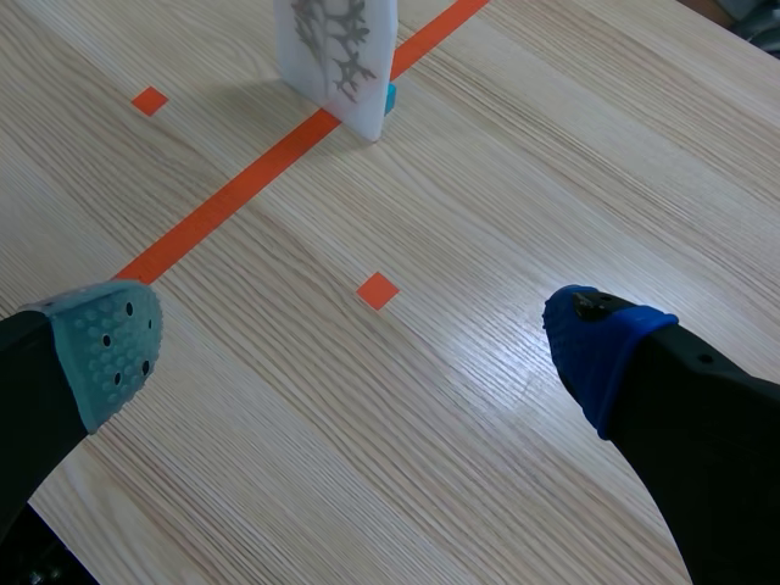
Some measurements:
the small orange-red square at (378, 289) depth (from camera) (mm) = 307
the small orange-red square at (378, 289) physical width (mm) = 20
